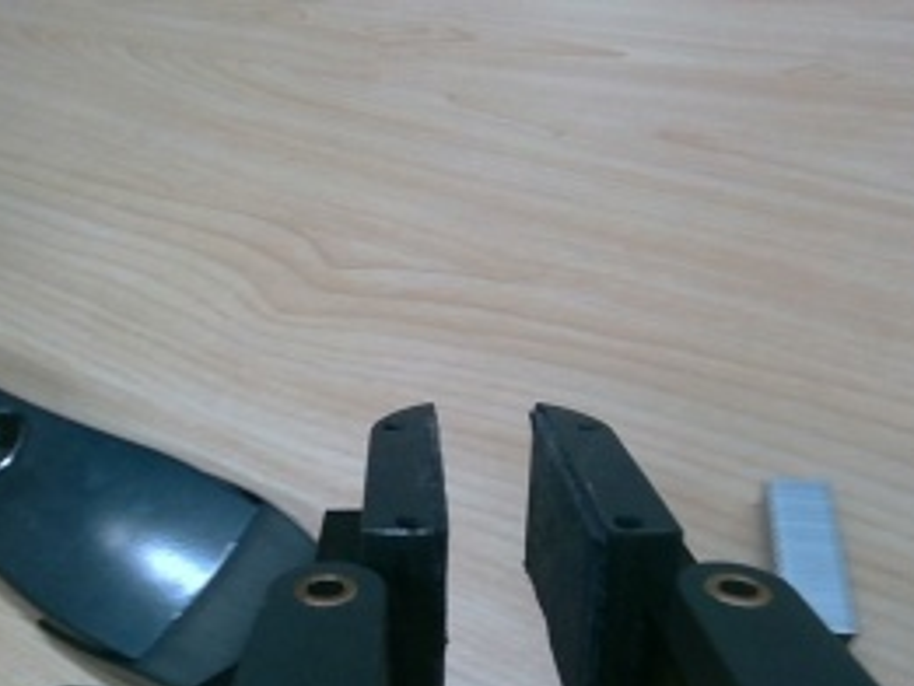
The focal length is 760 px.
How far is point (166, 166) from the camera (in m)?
0.316
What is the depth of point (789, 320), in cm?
20.8
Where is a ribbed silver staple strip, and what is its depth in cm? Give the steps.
Position in the image: (800, 498)
Endpoints: (775, 564), (841, 553)
Span in the image = √((841 - 775)² + (564 - 553)²) = 67 px
Actual span ≈ 1.3 cm
Distance from the camera = focal length · actual span / span in the image = 760 · 1.3 / 67 = 14.7 cm
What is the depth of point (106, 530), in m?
0.180
